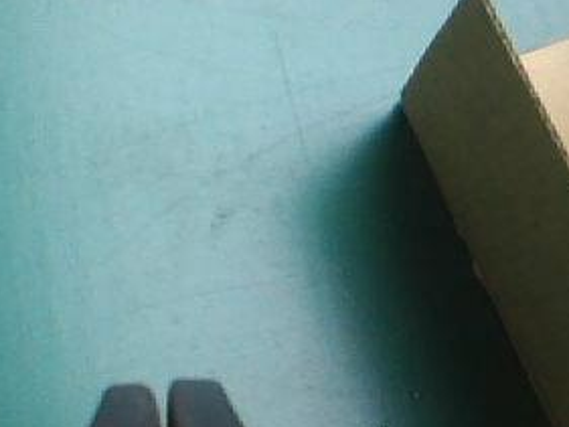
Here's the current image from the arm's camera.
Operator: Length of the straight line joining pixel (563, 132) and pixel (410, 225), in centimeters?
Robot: Around 6.3 centimeters
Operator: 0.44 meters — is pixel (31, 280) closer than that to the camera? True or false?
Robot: True
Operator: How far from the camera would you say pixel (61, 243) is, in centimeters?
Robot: Around 30.0 centimeters
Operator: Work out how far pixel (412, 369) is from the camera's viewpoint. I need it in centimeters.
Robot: Around 31.4 centimeters
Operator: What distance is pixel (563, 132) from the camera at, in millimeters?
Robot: Around 346 millimeters
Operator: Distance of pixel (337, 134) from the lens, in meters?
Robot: Around 0.330 meters
